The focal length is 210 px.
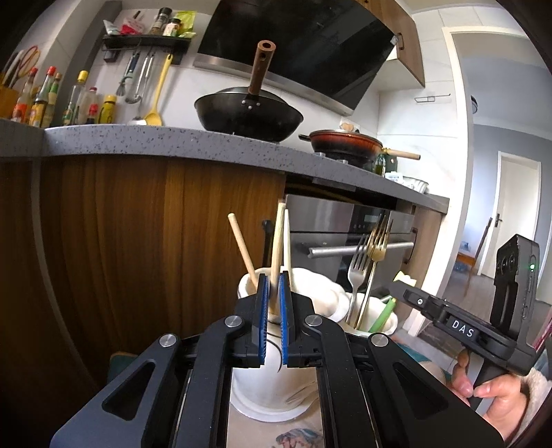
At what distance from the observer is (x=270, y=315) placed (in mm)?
117

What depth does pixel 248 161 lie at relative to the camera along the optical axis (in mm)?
320

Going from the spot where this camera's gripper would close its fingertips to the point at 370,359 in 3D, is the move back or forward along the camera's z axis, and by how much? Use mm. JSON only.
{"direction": "back", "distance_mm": 72}

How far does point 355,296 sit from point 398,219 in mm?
538

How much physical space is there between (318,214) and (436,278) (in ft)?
3.274

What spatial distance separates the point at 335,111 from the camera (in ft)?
3.466

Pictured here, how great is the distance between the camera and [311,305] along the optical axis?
0.091 metres

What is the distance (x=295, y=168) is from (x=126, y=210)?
29.3 centimetres

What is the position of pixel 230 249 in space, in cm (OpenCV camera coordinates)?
(-8.2, 3.9, 37.9)

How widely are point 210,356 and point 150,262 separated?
1.044 ft

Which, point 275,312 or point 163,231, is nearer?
point 275,312

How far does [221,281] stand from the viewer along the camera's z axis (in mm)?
386

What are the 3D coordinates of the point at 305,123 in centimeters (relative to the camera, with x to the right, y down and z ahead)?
(15.2, -54.2, 100.7)

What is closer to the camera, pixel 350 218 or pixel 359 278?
pixel 359 278

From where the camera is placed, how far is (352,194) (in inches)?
25.02

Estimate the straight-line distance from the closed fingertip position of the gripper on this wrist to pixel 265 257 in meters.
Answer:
0.271

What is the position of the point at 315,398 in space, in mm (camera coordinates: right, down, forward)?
(42, 183, 171)

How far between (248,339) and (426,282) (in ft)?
4.265

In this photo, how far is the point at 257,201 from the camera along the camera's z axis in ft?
1.238

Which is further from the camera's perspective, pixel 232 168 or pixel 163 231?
pixel 232 168

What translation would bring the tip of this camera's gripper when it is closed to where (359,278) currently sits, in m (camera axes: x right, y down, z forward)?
(0.099, 0.026, 0.104)

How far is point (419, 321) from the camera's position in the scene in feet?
3.229

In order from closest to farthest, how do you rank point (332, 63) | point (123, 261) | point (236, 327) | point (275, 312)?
point (236, 327) → point (275, 312) → point (123, 261) → point (332, 63)

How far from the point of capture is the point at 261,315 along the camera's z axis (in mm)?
84

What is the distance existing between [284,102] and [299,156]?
0.273 metres

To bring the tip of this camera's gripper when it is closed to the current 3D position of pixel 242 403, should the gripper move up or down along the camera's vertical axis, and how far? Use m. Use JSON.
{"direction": "down", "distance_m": 0.138}

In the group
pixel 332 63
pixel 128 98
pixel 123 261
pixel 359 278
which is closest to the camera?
pixel 359 278
